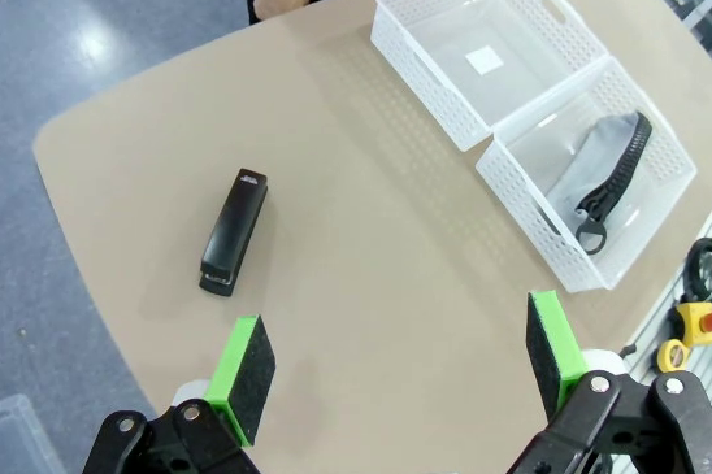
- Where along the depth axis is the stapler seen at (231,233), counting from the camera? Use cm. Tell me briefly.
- Seen from the camera, the stapler seen at (231,233) lies at a depth of 40.1 centimetres.
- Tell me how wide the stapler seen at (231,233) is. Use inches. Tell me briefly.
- Edge to edge, the stapler seen at (231,233) spans 1.3 inches.
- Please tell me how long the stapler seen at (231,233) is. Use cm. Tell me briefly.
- Tip to tip, the stapler seen at (231,233) measures about 12.2 centimetres.
